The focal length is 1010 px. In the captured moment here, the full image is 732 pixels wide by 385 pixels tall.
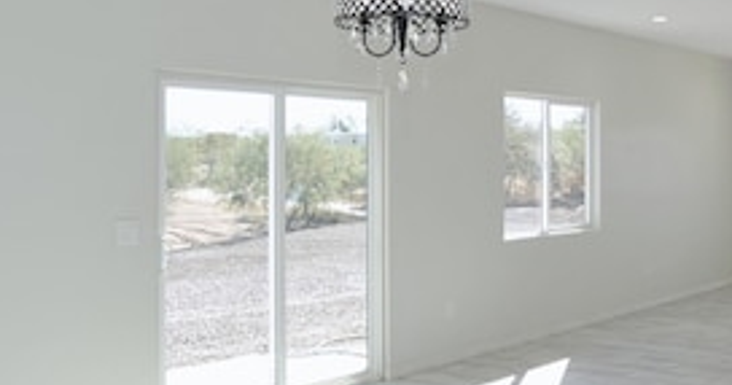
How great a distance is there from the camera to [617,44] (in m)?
8.66

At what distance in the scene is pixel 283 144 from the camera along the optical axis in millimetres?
5862

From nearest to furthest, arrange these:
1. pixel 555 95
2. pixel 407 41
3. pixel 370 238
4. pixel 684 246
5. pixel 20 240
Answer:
pixel 407 41 < pixel 20 240 < pixel 370 238 < pixel 555 95 < pixel 684 246

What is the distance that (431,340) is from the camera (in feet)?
22.3

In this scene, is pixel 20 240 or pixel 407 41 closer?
pixel 407 41

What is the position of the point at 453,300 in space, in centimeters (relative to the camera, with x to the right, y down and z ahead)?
(61, 75, 697)

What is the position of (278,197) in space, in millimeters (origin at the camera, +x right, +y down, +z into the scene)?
(-471, 36, 5806)

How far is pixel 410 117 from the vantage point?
21.7 ft

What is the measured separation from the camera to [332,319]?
6198 mm

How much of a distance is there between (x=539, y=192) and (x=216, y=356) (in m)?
3.33

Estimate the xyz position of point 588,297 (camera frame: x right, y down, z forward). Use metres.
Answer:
(1.88, 0.89, 8.36)

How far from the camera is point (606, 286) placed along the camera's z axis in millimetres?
8609

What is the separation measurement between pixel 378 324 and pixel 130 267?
6.02 feet

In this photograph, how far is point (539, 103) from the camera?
796cm

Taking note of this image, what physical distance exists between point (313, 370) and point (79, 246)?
1.72 meters

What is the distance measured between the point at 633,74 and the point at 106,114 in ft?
17.5

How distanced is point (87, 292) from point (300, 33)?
1.88 meters

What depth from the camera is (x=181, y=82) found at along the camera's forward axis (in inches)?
211

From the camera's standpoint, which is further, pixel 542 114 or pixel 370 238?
pixel 542 114

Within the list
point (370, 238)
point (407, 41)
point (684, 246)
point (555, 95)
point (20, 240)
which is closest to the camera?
point (407, 41)

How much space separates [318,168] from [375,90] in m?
0.66

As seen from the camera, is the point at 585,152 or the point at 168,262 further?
the point at 585,152

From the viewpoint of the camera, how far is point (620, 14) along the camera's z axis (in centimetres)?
756
